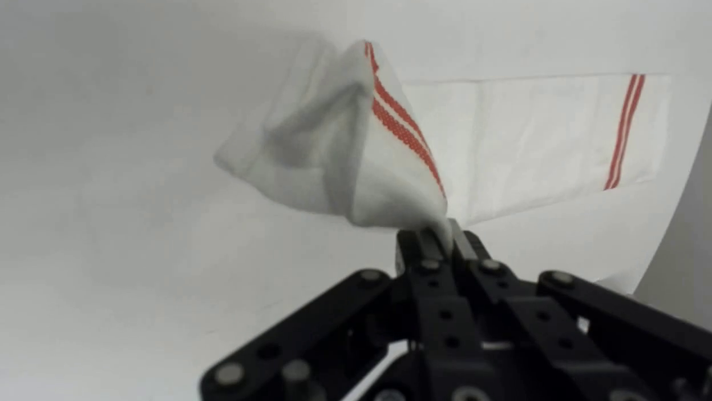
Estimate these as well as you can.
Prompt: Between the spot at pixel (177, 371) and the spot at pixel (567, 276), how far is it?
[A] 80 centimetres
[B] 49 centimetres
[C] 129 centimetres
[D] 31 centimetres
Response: D

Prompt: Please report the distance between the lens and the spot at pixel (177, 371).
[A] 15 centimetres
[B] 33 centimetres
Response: B

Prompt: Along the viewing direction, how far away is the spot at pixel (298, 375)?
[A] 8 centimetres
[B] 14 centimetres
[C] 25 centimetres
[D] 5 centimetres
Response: A

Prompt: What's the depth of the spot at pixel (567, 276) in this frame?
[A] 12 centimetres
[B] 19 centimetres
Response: A

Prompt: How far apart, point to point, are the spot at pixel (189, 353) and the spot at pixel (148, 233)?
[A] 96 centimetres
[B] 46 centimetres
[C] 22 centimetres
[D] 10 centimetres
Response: D

